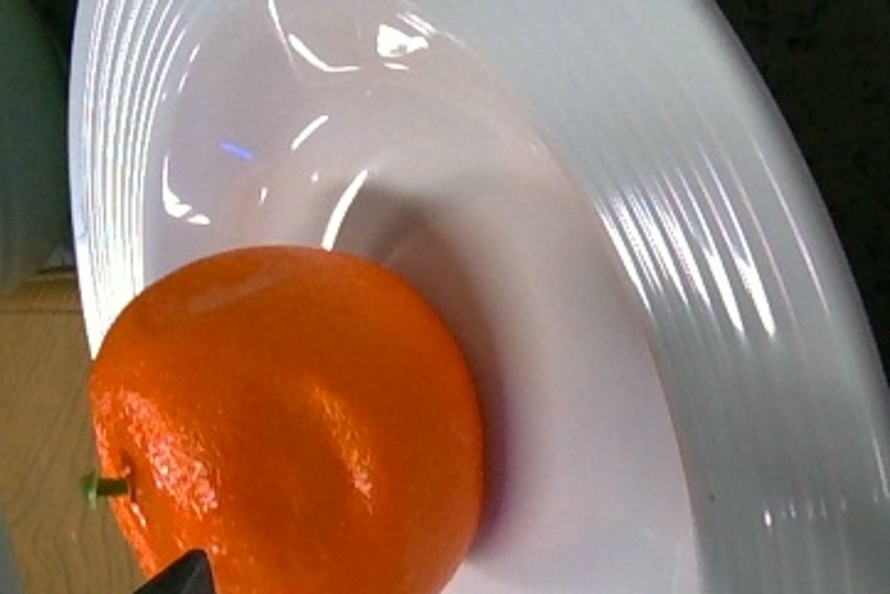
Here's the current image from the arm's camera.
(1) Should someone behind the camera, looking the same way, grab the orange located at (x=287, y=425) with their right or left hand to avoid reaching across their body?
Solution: left
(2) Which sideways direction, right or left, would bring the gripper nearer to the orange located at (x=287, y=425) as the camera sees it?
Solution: left
